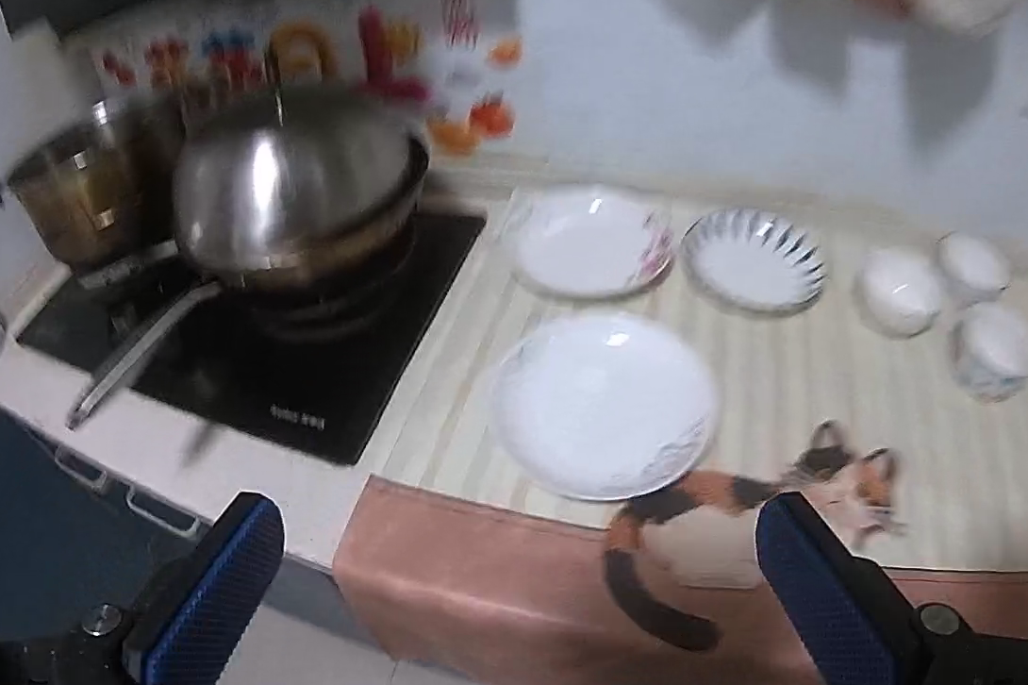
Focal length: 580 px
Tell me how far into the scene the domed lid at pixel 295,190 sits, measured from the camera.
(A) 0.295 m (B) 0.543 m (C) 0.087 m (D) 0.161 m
(B) 0.543 m

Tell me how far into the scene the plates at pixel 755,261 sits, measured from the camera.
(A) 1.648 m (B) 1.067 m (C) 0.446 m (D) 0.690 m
(D) 0.690 m

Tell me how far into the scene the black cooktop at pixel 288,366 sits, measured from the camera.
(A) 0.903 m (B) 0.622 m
(B) 0.622 m

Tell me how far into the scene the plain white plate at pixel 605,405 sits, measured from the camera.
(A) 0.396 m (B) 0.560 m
(B) 0.560 m

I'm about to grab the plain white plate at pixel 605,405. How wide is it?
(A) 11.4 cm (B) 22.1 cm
(B) 22.1 cm

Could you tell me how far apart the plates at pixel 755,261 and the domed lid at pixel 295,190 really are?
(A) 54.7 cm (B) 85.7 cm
(A) 54.7 cm

